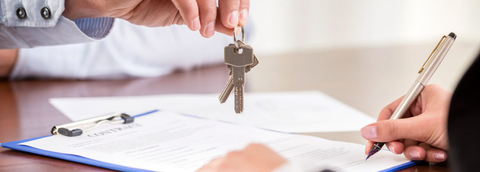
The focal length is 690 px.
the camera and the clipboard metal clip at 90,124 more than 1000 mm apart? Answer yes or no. no
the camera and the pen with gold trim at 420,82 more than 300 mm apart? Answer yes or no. yes
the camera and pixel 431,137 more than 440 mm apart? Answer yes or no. yes
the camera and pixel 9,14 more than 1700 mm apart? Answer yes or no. no
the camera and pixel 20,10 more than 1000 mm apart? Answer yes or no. no
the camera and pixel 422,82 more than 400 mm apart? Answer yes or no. yes
